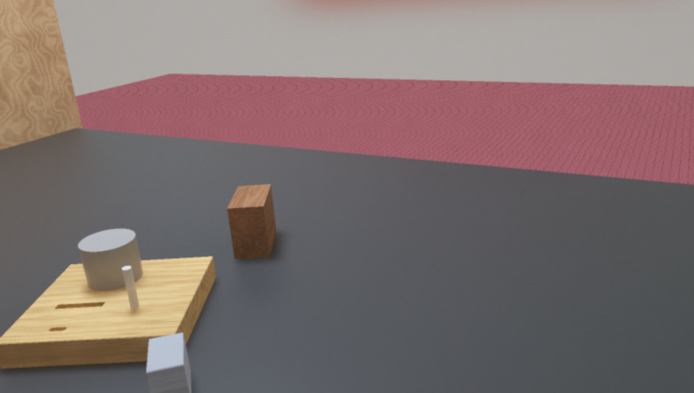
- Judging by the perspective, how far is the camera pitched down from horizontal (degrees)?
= 21
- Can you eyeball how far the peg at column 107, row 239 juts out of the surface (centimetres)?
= 3.2
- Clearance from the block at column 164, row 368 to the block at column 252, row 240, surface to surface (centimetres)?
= 15.3
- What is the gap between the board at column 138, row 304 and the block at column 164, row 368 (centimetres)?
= 1.6
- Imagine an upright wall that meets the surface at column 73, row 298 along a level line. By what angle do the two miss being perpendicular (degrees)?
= 0
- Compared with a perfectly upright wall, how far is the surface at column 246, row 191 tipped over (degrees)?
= 90
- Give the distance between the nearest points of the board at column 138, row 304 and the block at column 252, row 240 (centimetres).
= 3.2
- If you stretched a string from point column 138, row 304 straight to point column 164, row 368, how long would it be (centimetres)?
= 9.6
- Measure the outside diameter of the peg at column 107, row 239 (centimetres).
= 4.0
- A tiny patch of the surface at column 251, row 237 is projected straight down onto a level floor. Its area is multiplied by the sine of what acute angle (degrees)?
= 0
